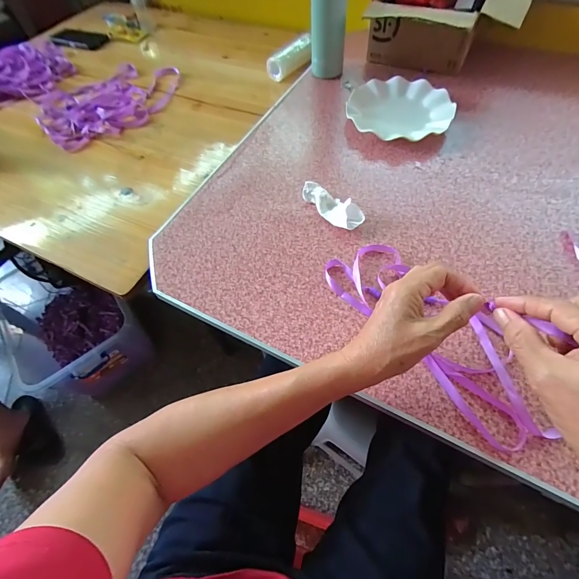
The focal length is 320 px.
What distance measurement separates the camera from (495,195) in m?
0.48

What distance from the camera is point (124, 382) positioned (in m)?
1.11

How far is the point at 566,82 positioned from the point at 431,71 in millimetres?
251

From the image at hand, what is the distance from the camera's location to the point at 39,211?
61.1 cm

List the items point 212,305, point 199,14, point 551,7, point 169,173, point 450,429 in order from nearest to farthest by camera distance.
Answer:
point 450,429, point 212,305, point 169,173, point 551,7, point 199,14

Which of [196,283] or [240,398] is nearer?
[240,398]

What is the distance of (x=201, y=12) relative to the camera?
0.91 m

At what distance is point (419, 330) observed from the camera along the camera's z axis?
26.7cm

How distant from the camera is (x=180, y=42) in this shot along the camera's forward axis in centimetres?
82.7

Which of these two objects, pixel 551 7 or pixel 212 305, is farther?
pixel 551 7

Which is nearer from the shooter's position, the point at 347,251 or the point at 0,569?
the point at 0,569

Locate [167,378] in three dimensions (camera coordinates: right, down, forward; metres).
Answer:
(-0.425, 0.309, 1.120)

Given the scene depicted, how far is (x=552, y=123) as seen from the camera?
1.804 feet

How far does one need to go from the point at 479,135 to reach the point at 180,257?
533 millimetres

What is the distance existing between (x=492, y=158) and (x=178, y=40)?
815 mm

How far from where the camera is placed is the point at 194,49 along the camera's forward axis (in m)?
0.81

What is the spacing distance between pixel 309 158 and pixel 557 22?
619 millimetres

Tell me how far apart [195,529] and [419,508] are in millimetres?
322

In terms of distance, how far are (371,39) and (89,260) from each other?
26.80 inches

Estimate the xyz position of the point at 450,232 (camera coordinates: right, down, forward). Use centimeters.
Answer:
(22.4, -7.9, 44.9)

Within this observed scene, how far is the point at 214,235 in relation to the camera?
47.0 centimetres

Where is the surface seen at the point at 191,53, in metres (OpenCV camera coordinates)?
(-0.241, -0.581, 0.792)

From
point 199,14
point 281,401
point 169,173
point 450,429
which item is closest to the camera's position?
point 281,401
